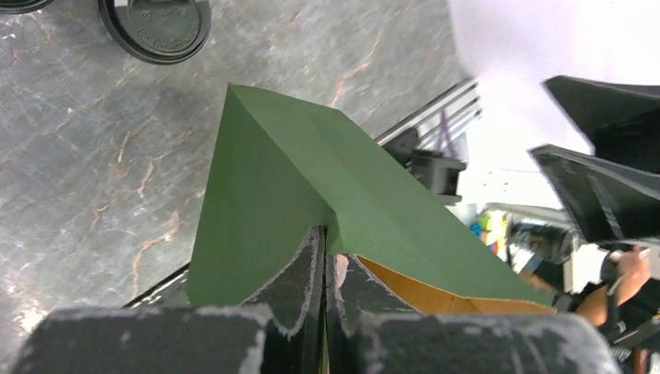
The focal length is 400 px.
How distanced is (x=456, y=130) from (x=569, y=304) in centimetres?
103.6

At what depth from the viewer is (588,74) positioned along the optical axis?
0.65m

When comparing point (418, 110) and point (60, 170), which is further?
point (418, 110)

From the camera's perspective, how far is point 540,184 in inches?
22.45

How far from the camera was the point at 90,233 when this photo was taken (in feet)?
1.36

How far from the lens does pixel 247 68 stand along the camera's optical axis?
1.621ft

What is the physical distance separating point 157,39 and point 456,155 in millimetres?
640

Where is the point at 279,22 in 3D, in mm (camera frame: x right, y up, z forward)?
(-65, 213, 512)

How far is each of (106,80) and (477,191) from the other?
48.5 cm

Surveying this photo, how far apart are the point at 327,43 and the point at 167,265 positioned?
36.5 centimetres

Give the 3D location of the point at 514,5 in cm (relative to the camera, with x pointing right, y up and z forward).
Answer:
(32.1, 31.4, 68.0)

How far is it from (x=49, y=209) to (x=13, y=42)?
155mm

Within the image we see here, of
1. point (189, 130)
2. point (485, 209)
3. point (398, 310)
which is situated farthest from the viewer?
point (485, 209)

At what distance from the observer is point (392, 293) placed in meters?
0.08

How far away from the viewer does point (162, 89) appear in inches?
17.12

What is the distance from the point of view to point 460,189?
56.7 centimetres

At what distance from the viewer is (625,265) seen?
51.53 inches

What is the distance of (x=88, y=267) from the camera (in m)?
0.42

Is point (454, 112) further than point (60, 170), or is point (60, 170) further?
point (454, 112)

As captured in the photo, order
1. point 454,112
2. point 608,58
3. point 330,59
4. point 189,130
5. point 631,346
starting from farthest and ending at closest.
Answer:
point 631,346
point 454,112
point 608,58
point 330,59
point 189,130

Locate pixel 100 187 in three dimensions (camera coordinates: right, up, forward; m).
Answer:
(-0.240, 0.000, 0.413)

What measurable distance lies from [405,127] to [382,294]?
25.26 inches

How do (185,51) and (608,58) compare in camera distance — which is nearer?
(185,51)
